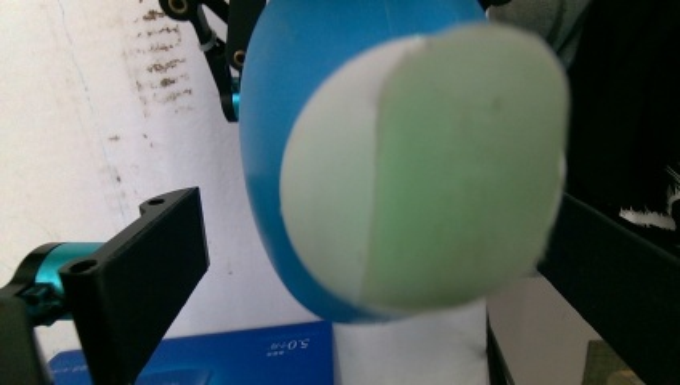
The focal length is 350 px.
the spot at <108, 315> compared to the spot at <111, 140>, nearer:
the spot at <108, 315>
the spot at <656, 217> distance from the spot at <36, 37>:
54.1cm
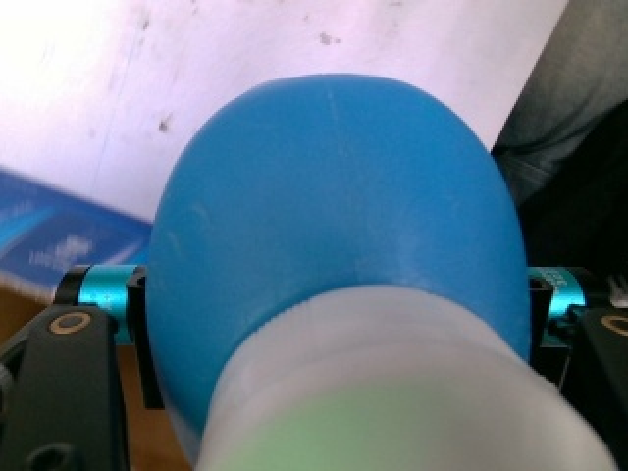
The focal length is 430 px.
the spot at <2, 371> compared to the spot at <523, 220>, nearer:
the spot at <2, 371>
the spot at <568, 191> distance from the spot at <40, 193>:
48.6cm
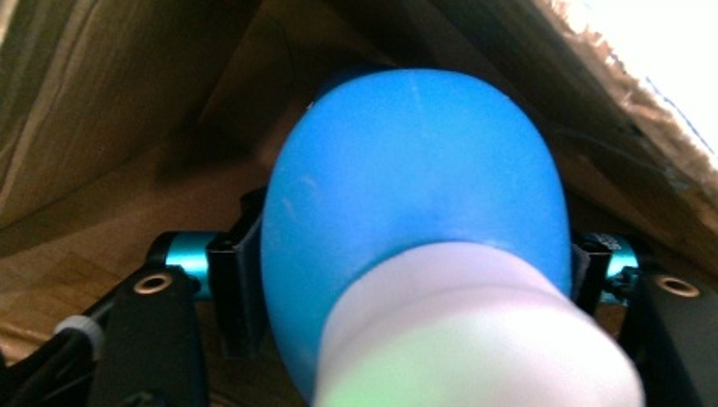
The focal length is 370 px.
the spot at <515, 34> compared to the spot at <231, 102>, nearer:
the spot at <515, 34>
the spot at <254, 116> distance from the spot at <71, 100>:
13.7cm
